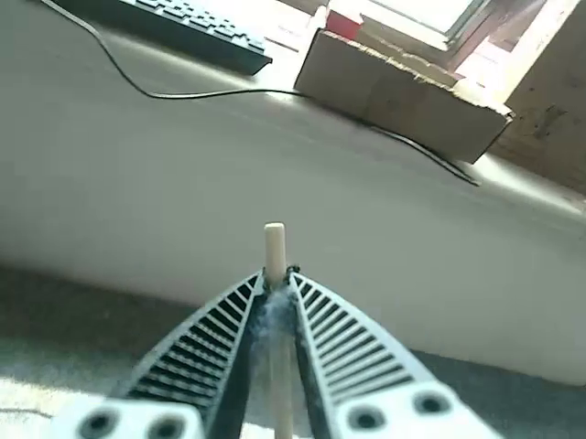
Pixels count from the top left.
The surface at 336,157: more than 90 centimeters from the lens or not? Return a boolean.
False
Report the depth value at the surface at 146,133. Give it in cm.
38.8 centimeters
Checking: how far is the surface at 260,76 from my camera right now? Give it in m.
0.357 meters
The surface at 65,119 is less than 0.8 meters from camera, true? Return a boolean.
True
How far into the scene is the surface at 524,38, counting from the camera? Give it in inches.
18.4 inches
